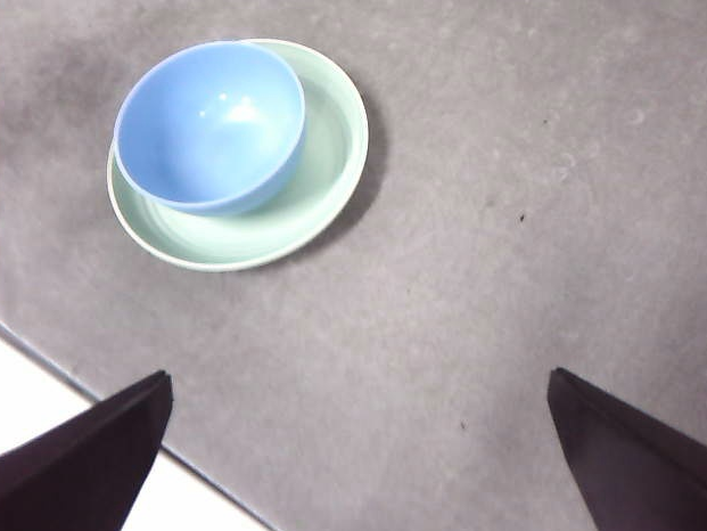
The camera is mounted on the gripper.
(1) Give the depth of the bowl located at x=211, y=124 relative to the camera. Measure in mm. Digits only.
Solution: 403
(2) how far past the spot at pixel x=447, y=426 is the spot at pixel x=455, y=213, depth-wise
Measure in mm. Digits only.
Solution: 49
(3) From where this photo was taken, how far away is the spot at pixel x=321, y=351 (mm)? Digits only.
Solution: 346
